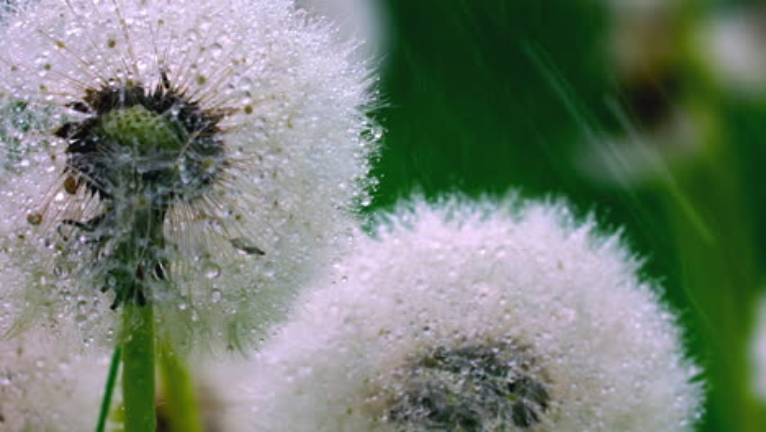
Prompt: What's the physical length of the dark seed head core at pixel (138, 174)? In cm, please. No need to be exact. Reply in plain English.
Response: That's around 2 cm.

